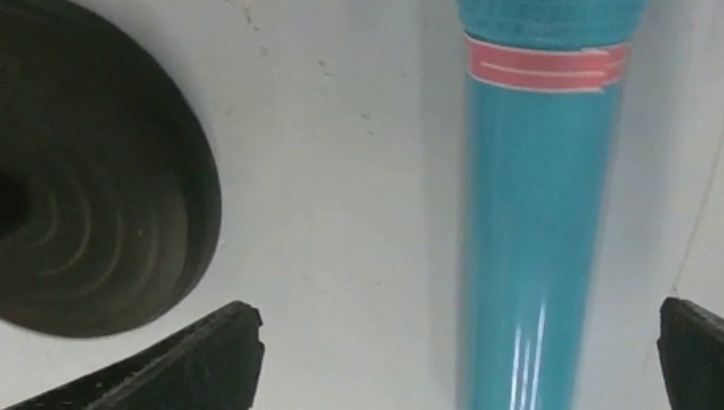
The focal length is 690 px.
Please estimate how far the point at [230, 96] lies from the point at [208, 19].
A) 2.1 cm B) 4.2 cm C) 8.1 cm
Answer: A
Determine whether the point at [208, 19] is located at a distance greater than 34 cm from the camera.
A) No B) Yes
Answer: A
How far away from the viewer does the point at [413, 364] sit?
A) 14.8 cm B) 22.4 cm
Answer: B
How far is the point at [32, 356] from me, looking through this camera?
A) 47.9 cm B) 26.9 cm
Answer: B
How far away does the point at [356, 70] sit from the point where this was shot?
A) 8.8 cm B) 19.1 cm C) 41.5 cm
Answer: B
depth from camera for the point at [160, 7]
A) 20.0 cm B) 29.1 cm
Answer: A
